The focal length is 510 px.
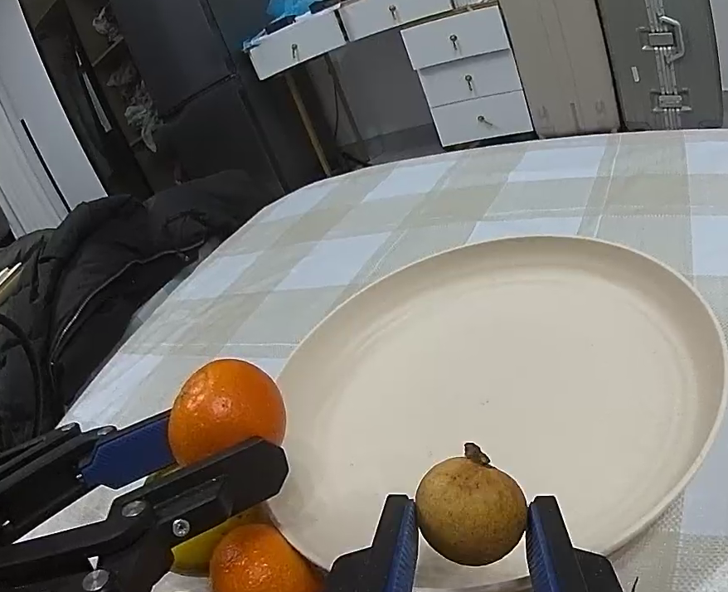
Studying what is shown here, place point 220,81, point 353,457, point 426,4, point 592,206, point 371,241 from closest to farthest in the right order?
1. point 353,457
2. point 592,206
3. point 371,241
4. point 426,4
5. point 220,81

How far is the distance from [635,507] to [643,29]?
203.9 centimetres

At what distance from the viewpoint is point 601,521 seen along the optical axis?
0.14m

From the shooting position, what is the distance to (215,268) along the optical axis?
1.762ft

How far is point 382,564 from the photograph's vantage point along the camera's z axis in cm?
8.5

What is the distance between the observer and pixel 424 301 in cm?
29.4

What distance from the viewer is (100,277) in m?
0.79

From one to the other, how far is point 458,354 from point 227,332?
21.1cm

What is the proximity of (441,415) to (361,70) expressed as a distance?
2.93 meters

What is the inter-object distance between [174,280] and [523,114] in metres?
1.60

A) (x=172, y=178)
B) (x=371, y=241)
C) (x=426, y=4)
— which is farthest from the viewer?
(x=172, y=178)

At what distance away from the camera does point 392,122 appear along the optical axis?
2.91 meters

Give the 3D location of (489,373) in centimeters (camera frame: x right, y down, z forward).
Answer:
(5.9, 3.6, 23.1)

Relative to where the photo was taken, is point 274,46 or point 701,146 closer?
point 701,146

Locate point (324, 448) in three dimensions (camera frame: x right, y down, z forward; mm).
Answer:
(-20, 71, 232)

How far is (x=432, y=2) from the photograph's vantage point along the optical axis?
1805 millimetres

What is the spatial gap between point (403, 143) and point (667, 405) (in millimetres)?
2940

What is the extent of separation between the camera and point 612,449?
0.17m

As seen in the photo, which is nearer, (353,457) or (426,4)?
(353,457)

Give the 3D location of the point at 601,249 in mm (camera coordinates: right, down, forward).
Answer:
(121, -28, 244)

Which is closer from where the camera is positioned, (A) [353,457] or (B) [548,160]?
(A) [353,457]

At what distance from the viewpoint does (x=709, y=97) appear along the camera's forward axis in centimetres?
159.2

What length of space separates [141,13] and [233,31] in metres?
0.64
